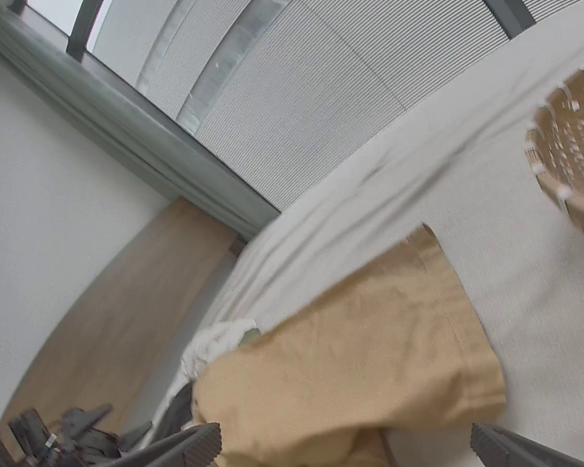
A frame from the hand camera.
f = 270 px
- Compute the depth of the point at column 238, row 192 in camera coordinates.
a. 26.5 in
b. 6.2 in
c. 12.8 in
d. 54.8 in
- d. 54.8 in
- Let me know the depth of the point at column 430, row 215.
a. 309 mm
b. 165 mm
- a. 309 mm
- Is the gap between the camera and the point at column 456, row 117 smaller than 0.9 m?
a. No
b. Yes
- b. Yes
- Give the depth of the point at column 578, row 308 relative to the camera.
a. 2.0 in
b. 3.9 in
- b. 3.9 in
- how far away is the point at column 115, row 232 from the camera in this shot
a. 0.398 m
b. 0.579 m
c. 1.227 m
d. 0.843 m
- c. 1.227 m
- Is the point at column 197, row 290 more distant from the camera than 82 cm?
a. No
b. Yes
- b. Yes
